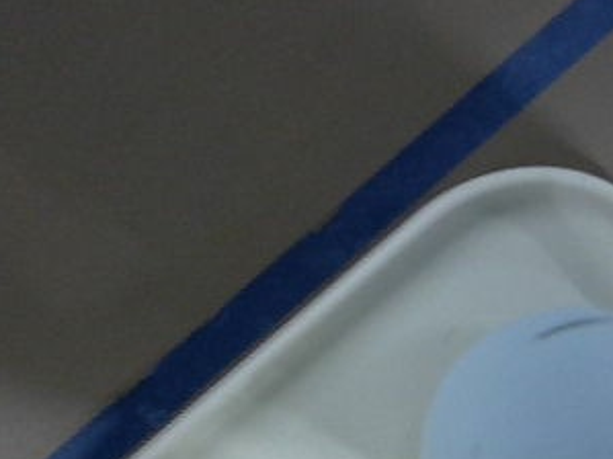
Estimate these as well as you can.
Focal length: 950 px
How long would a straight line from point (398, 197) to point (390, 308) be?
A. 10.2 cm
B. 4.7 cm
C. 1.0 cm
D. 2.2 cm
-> D
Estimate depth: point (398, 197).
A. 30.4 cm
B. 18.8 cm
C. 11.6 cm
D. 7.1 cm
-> B
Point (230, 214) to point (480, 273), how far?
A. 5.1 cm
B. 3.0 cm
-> A
